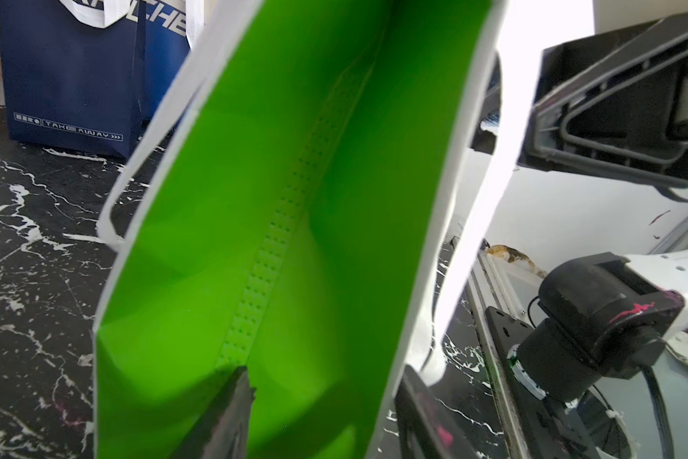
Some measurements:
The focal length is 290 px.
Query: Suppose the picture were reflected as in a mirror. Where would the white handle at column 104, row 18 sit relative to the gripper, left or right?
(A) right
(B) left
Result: A
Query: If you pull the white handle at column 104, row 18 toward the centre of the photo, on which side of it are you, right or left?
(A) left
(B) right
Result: B
